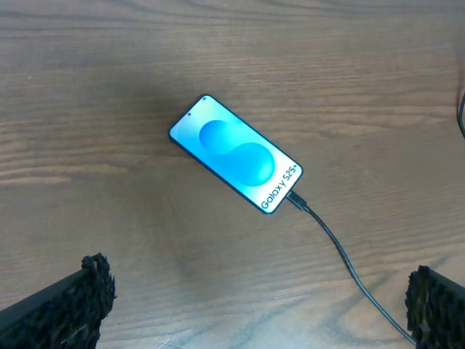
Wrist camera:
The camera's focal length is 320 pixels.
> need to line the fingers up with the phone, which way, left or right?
left
